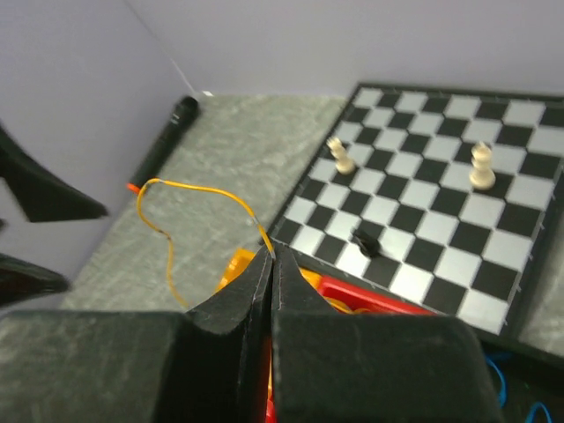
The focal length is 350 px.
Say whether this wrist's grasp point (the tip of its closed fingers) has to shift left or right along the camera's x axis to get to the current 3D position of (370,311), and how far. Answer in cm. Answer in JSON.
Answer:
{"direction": "right", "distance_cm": 8.7}

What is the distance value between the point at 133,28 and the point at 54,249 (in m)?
0.473

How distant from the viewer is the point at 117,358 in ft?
0.102

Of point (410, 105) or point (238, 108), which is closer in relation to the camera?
point (410, 105)

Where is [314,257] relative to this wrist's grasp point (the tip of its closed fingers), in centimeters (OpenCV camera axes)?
(3.8, 4.3, 29.1)

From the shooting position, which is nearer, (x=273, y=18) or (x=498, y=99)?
(x=498, y=99)

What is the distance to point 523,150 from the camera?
0.393 meters

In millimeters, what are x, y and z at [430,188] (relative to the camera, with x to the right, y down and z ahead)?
(172, -26, 419)

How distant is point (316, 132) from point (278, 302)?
0.525 m

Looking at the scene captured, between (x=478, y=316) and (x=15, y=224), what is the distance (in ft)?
2.385

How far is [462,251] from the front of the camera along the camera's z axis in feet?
1.198

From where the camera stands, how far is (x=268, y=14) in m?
0.539

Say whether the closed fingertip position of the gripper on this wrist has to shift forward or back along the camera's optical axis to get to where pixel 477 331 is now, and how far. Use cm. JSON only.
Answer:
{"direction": "forward", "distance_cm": 12.5}

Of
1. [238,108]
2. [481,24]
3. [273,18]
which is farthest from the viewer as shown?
[238,108]

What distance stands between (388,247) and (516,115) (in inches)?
9.00

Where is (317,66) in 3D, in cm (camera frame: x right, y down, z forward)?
(4.9, -24.2, 58.4)

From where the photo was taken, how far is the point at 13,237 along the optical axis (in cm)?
60.9

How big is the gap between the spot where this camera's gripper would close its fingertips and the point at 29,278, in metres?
0.204

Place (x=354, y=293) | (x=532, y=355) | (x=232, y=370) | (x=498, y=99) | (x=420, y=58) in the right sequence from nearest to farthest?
1. (x=232, y=370)
2. (x=532, y=355)
3. (x=354, y=293)
4. (x=498, y=99)
5. (x=420, y=58)

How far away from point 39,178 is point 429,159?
42.4 cm

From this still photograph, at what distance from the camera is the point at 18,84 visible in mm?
578

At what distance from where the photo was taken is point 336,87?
60.7 cm

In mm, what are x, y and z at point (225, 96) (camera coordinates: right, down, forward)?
(-142, -253, 774)

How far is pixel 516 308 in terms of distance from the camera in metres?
0.318

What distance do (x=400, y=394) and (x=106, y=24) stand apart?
825 millimetres

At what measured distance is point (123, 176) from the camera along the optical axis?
29.69 inches

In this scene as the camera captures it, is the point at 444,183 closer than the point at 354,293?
No
